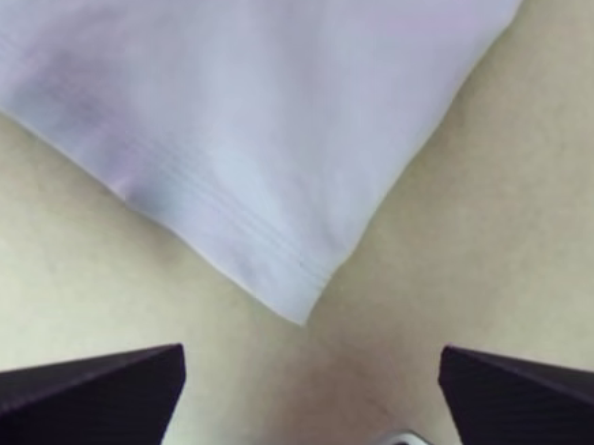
(1) How far is the point at <180, 266> from me, looking through this camera? [cm]
Solution: 14.0 centimetres.
(2) Could you figure out which of the point at <484, 325> and the point at <91, 30> is farther away?
Solution: The farther one is the point at <484, 325>.
(3) Which one is more in the foreground, the point at <81, 433> or the point at <214, 281>?
Solution: The point at <81, 433> is the nearer one.
(4) Estimate depth: the point at <139, 89>. [cm]
Solution: Looks like 12.7 centimetres.
